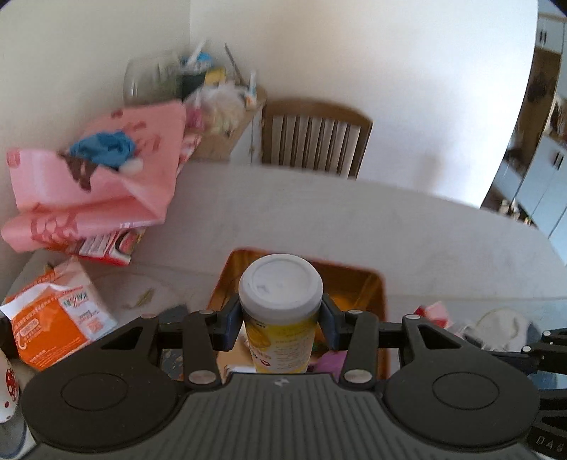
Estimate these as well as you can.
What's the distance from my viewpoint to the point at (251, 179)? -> 53.9 cm
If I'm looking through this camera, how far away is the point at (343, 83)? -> 95.1 cm
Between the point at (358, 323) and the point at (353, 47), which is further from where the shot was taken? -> the point at (353, 47)
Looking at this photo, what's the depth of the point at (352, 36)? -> 80.7 cm
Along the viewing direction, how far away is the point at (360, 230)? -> 44.4 cm
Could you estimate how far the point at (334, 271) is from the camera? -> 31.0 cm
